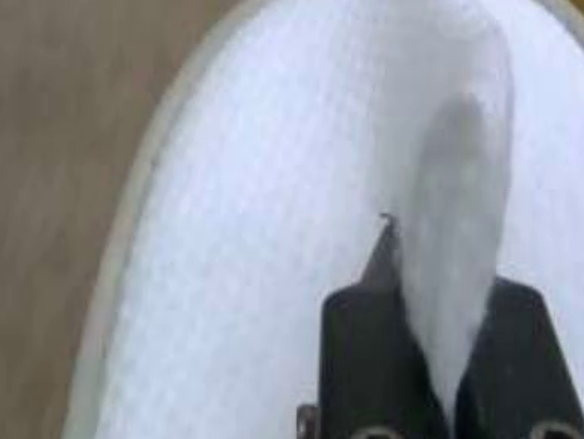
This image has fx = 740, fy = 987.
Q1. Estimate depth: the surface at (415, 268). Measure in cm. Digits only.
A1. 12.4

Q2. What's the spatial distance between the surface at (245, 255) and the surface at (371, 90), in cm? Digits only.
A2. 4.0

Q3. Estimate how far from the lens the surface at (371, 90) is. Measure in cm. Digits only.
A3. 16.8

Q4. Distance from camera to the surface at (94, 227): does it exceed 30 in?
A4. no

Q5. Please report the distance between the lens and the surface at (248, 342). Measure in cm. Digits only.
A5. 15.1

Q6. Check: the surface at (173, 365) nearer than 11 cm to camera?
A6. no

